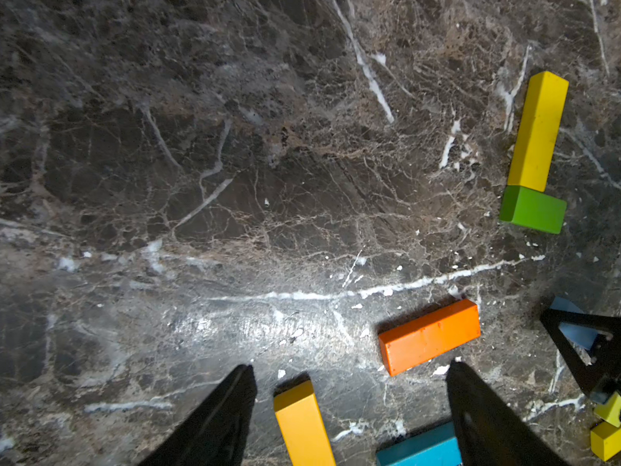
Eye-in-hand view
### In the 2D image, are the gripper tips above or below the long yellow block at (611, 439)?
Above.

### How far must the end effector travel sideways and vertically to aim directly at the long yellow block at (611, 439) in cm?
Right: 31.0 centimetres, then down: 26.0 centimetres.

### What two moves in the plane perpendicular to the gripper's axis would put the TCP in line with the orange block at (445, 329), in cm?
Right: 8.1 centimetres, then down: 8.1 centimetres.

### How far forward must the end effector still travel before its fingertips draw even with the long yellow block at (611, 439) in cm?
10.6 centimetres.

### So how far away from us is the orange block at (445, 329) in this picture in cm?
21.7 centimetres.

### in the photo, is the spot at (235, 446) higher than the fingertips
No.

